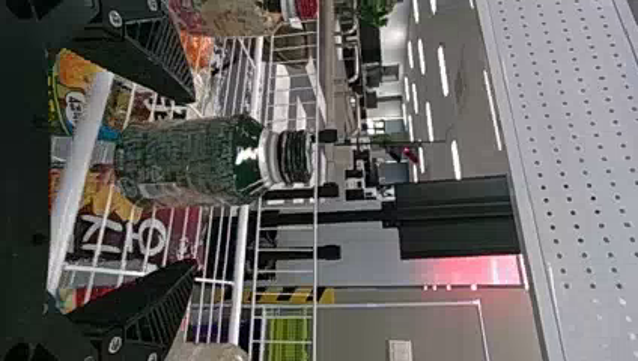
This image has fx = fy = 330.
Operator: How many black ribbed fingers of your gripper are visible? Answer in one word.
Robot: Two
Operator: If you stretched a string from the dark green bottle at pixel x=185, y=161 straight to the point at x=583, y=297, how long would it be (metres)? Format: JSON
Robot: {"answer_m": 0.41}
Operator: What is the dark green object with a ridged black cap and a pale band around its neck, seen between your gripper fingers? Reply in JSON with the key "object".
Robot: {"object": "bottle"}
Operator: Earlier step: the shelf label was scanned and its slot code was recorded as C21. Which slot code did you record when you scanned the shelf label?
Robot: The recorded slot code was C21.
Operator: The dark green bottle at pixel x=185, y=161 closer than the point at x=425, y=277? Format: JSON
Robot: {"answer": true}
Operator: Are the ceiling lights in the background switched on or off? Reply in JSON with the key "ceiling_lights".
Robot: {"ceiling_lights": "on"}
Operator: Please identify which of the point at x=602, y=288 and the point at x=431, y=340 is nearest the camera. Format: JSON
Robot: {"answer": "point at x=602, y=288"}
